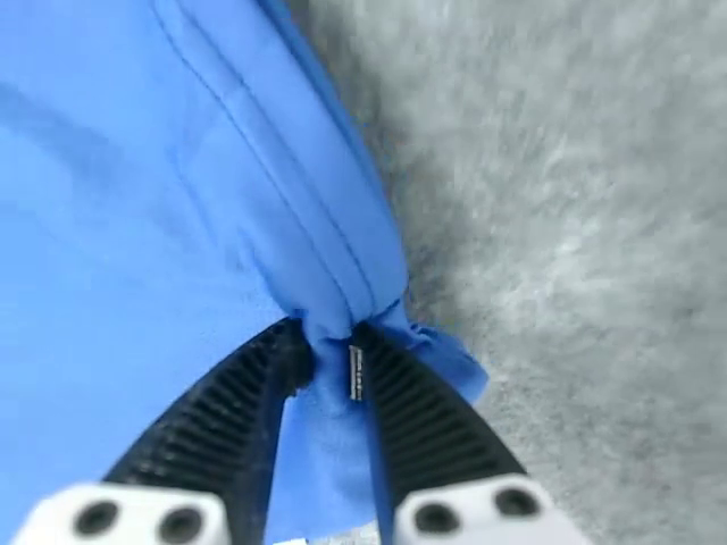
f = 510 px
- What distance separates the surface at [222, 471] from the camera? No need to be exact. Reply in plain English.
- The z-distance from the camera to the surface at [222, 471] is 9 centimeters.
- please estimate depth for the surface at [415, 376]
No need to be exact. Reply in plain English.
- The surface at [415, 376] lies at roughly 11 centimeters from the camera.
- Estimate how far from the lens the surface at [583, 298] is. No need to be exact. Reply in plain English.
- The surface at [583, 298] lies at roughly 14 centimeters from the camera.
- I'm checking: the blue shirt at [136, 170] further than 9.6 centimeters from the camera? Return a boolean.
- true
